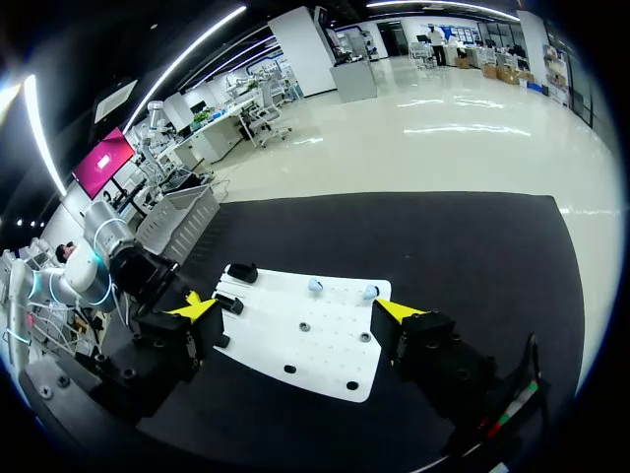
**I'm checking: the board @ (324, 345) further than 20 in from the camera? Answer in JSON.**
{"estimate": false}

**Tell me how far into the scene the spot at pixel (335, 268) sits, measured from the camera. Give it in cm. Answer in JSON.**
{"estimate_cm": 30.2}

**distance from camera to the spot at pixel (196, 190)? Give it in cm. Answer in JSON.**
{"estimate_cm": 58.6}

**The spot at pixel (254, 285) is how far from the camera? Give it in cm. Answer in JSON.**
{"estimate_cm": 33.3}

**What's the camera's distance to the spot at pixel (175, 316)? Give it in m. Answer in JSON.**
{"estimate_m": 0.068}

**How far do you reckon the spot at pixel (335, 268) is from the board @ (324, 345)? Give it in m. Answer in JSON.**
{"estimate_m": 0.115}

